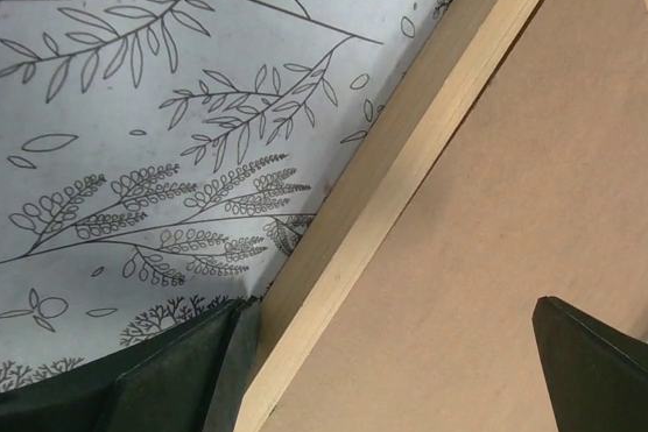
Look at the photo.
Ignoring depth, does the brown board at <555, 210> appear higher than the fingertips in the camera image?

yes

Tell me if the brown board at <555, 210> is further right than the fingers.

yes

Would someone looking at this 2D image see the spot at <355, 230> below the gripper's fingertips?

no

